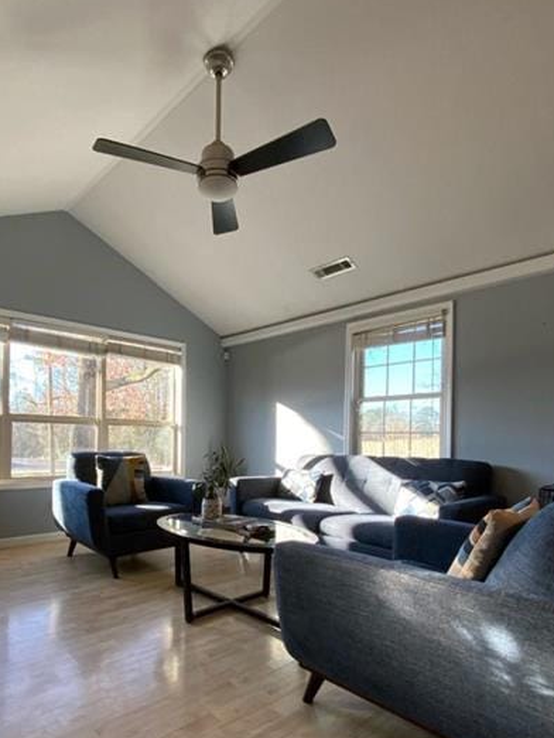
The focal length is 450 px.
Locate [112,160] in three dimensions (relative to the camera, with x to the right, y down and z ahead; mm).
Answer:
(-1331, -1615, 3759)

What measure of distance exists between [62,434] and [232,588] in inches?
99.8

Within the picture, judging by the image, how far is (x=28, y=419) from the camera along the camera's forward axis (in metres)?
4.10

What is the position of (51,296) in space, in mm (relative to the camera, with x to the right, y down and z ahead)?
(-2210, -680, 4349)

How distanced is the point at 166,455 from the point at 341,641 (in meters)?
4.12

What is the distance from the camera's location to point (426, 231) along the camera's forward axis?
3.80 metres

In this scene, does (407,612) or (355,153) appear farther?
(355,153)

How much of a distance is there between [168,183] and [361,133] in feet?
5.32

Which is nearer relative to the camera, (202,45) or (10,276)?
(202,45)

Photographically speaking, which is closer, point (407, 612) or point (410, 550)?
point (407, 612)

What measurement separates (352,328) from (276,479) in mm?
1724

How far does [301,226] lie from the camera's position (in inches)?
161

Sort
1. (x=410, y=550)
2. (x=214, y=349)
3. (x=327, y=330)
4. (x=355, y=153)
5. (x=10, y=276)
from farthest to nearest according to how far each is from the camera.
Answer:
(x=214, y=349), (x=327, y=330), (x=10, y=276), (x=355, y=153), (x=410, y=550)

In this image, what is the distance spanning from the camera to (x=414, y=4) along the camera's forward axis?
2.51 metres

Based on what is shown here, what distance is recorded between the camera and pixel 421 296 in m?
4.30

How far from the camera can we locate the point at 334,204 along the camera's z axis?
3.80 metres

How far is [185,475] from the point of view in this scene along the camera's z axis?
534 centimetres

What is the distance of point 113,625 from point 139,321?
3.52 m

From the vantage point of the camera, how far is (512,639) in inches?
43.5

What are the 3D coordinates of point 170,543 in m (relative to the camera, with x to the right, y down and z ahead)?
(-0.83, 1.37, 3.28)

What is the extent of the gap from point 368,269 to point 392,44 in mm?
1828

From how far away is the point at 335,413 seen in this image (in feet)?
15.8

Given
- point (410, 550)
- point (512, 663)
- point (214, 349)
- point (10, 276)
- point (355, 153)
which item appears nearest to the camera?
point (512, 663)
